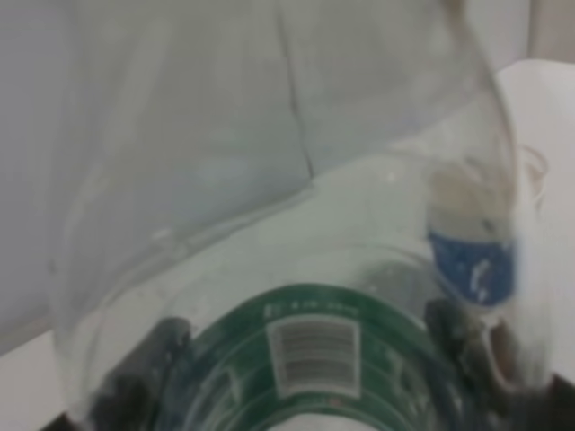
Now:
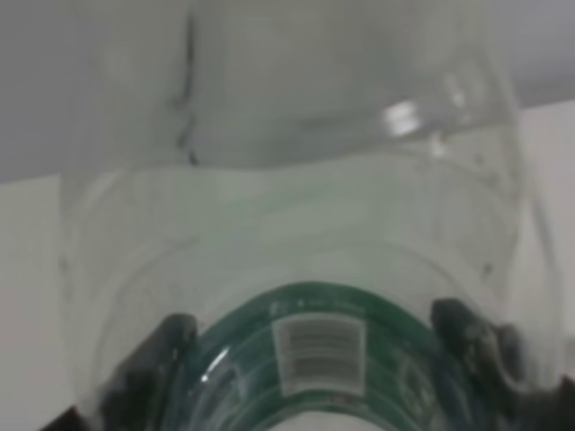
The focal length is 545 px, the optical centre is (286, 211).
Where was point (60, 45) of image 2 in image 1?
out of view
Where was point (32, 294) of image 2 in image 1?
out of view
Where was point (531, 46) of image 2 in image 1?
[215, 175]
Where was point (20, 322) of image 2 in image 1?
out of view
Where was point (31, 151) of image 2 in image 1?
out of view
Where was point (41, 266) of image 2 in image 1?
out of view
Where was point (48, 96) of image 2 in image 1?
out of view
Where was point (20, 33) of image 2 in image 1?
out of view
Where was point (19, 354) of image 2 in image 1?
out of view
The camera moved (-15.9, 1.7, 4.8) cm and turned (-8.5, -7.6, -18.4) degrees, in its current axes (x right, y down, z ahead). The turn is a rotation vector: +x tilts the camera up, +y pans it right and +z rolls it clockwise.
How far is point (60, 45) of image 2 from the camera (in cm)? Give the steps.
Match in image 1: out of view, so can't triangulate
Depth by eye ~ 34.0 cm
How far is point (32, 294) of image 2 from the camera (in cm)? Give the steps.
Match in image 1: out of view, so can't triangulate
Depth by eye ~ 26.2 cm
